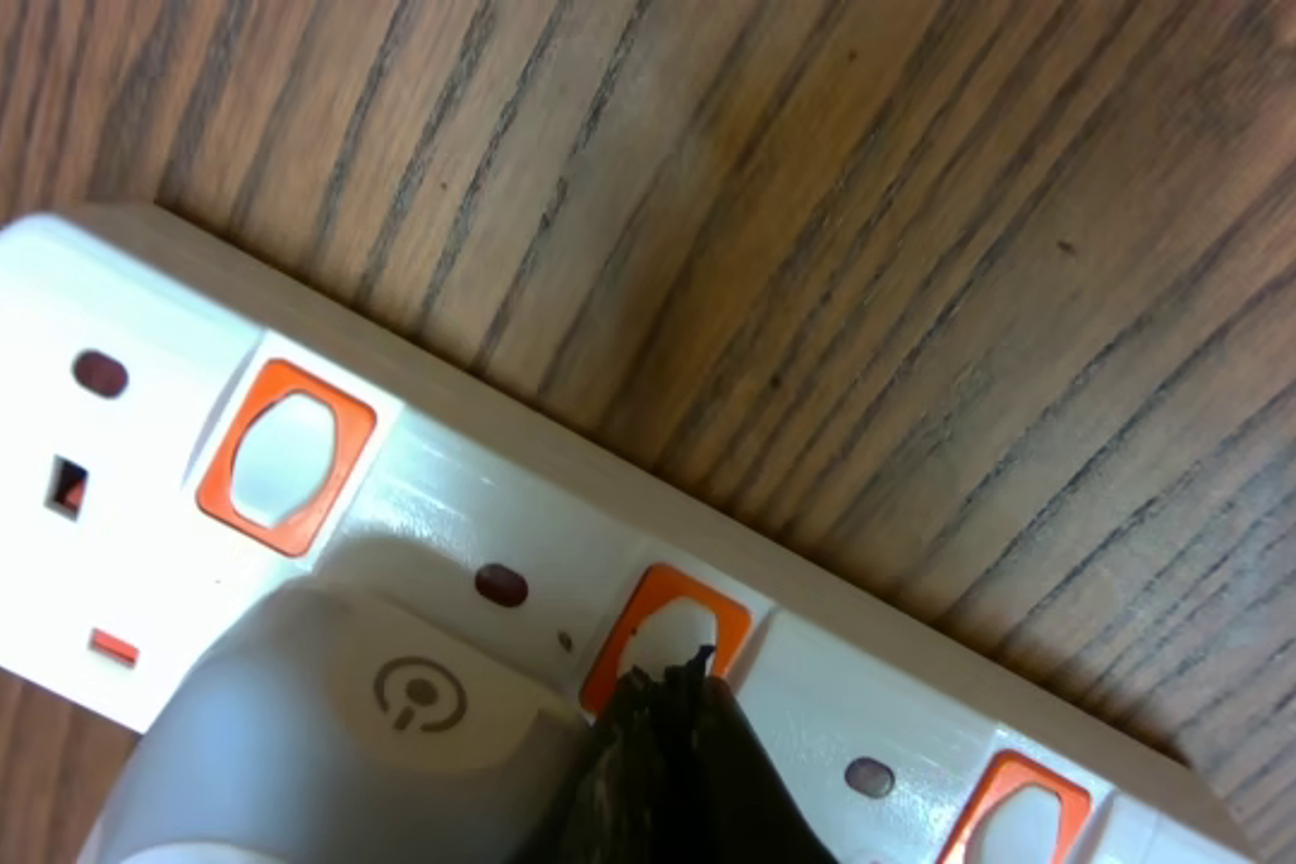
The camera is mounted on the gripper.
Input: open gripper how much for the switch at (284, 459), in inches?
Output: 0.4 inches.
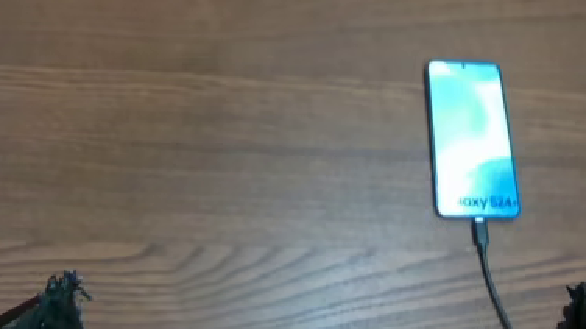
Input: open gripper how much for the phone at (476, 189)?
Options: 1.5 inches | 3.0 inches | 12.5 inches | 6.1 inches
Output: 3.0 inches
